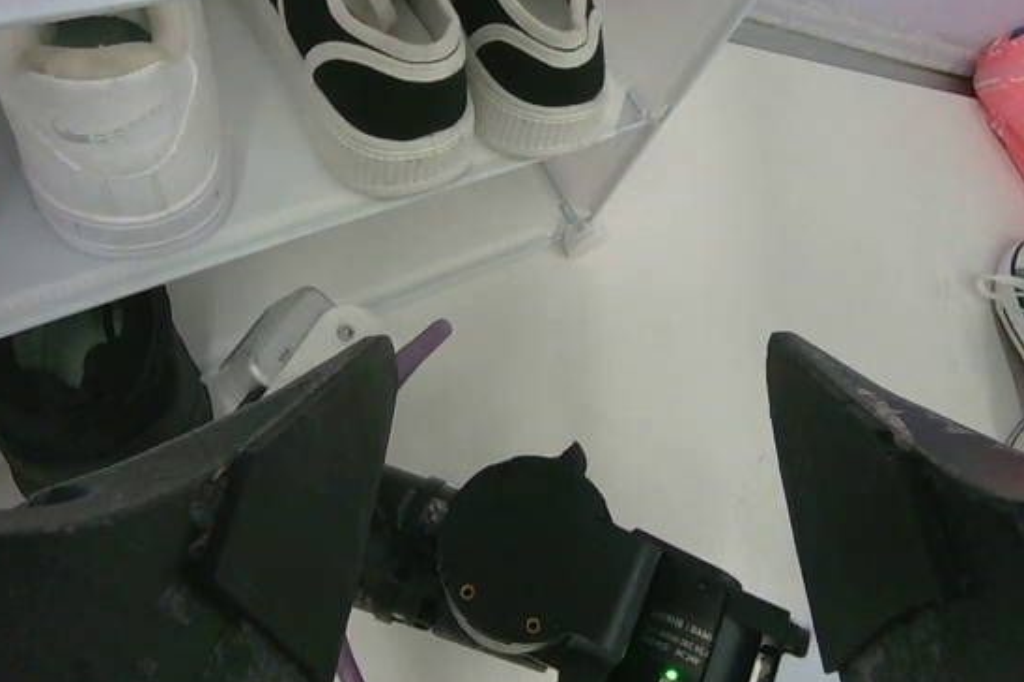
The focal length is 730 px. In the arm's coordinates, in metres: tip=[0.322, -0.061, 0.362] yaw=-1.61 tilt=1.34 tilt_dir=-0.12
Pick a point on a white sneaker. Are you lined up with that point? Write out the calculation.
White sneaker: pixel (105, 94)
Spot straight below the gripper: (397, 515)
Gap right in the image ≈ -0.125 m
Gap up in the image ≈ 0.092 m
Image right, in the arm's axes = (cos(yaw), sin(yaw)) = (cos(-1.61), sin(-1.61)) = (-0.039, -0.999)
Image up, in the arm's axes = (-sin(yaw), cos(yaw)) = (0.999, -0.039)
Move = gap right · image right + gap up · image up = -0.125 · (-0.039, -0.999) + 0.092 · (0.999, -0.039) = (0.097, 0.121) m
Goal = tip + move = (0.322, -0.061) + (0.097, 0.121) = (0.419, 0.060) m
Distance to move = √(0.097² + 0.121²) = 0.155 m
Lined up (within 0.02 m)? 0.155 ≥ 0.02, so no
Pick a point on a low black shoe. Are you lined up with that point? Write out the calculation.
Low black shoe: pixel (376, 43)
Spot straight below the gripper: (397, 515)
Gap right in the image ≈ -0.049 m
Gap up in the image ≈ 0.163 m
Image right, in the arm's axes = (cos(yaw), sin(yaw)) = (cos(-1.61), sin(-1.61)) = (-0.039, -0.999)
Image up, in the arm's axes = (-sin(yaw), cos(yaw)) = (0.999, -0.039)
Move = gap right · image right + gap up · image up = -0.049 · (-0.039, -0.999) + 0.163 · (0.999, -0.039) = (0.165, 0.043) m
Goal = tip + move = (0.322, -0.061) + (0.165, 0.043) = (0.487, -0.018) m
Distance to move = √(0.165² + 0.043²) = 0.171 m
Lined up (within 0.02 m)? 0.171 ≥ 0.02, so no
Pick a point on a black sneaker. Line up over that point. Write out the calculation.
Black sneaker: pixel (526, 6)
Spot straight below the gripper: (397, 515)
Gap right in the image ≈ 0.016 m
Gap up in the image ≈ 0.213 m
Image right, in the arm's axes = (cos(yaw), sin(yaw)) = (cos(-1.61), sin(-1.61)) = (-0.039, -0.999)
Image up, in the arm's axes = (-sin(yaw), cos(yaw)) = (0.999, -0.039)
Move = gap right · image right + gap up · image up = 0.016 · (-0.039, -0.999) + 0.213 · (0.999, -0.039) = (0.212, -0.024) m
Goal = tip + move = (0.322, -0.061) + (0.212, -0.024) = (0.534, -0.085) m
Distance to move = √(0.212² + (-0.024)²) = 0.213 m
Already lined up (within 0.02 m)? 0.213 ≥ 0.02, so no
